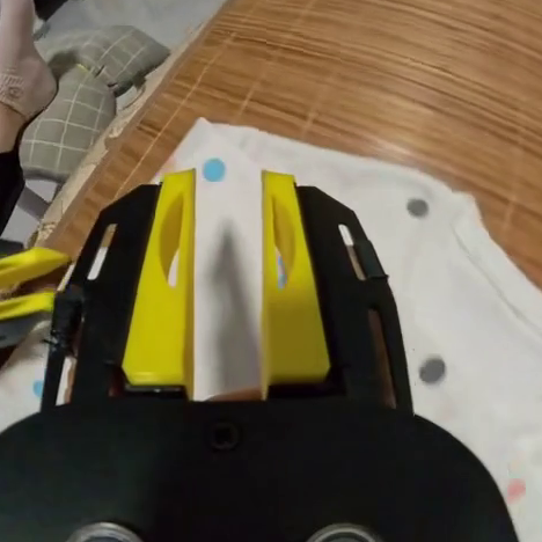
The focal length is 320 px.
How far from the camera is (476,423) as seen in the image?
0.826 ft

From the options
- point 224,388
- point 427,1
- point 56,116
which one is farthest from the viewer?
point 56,116

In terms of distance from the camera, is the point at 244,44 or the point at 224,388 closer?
the point at 224,388

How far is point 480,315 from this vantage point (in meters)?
0.284

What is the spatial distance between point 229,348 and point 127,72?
1.956 ft

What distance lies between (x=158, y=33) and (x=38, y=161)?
5.058ft

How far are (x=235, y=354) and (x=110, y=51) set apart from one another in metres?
0.673

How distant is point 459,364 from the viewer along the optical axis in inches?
10.45

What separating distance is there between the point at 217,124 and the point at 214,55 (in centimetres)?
14.7

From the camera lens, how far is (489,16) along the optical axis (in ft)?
1.110

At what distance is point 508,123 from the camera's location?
31.1 centimetres

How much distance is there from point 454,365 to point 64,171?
615 mm

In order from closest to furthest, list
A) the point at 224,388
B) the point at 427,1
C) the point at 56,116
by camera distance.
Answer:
the point at 224,388 < the point at 427,1 < the point at 56,116

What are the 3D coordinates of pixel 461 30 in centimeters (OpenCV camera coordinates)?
(29.9, -32.7, 34.1)

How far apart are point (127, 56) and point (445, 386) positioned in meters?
0.779

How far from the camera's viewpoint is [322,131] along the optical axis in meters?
0.341

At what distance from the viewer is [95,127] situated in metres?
0.495

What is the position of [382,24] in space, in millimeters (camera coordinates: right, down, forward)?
(176, -341, 360)

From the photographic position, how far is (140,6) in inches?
60.93

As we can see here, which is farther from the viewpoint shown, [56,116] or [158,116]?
[56,116]

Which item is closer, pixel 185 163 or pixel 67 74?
pixel 185 163

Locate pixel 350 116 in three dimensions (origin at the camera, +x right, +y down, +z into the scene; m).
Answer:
(0.097, -0.176, 0.342)

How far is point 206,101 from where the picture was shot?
36.7 cm
